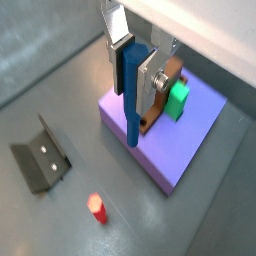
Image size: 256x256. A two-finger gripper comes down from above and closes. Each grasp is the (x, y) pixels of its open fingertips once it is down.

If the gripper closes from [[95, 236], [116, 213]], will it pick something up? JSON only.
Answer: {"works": false, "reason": "slips"}

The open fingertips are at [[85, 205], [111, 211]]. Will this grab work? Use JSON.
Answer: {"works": true}

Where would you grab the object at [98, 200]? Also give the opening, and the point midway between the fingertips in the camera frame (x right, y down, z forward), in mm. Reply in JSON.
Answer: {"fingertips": [[87, 220], [108, 199]], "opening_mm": 42, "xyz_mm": [-46, 106, 270]}

